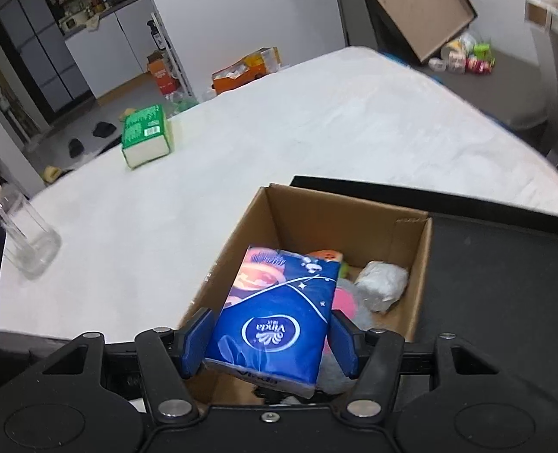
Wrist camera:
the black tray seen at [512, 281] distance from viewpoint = 25.0 centimeters.
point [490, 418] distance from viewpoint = 4.8 centimeters.
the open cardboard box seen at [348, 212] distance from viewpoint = 25.0 centimeters.
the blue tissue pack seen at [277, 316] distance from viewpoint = 13.0 centimeters.
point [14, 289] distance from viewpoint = 43.9 centimeters.
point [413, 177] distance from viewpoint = 36.7 centimeters.
